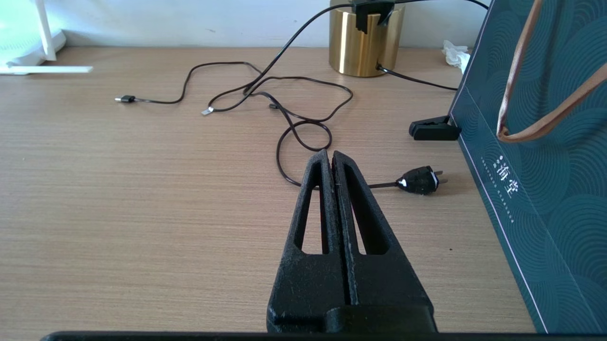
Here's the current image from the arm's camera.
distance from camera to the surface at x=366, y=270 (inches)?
3.0
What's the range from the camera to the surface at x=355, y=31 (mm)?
452
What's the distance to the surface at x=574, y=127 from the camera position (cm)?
21.6
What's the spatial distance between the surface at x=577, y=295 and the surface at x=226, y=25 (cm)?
61.1
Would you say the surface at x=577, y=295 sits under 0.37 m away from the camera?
Yes.
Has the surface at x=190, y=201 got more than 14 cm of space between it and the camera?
Yes.
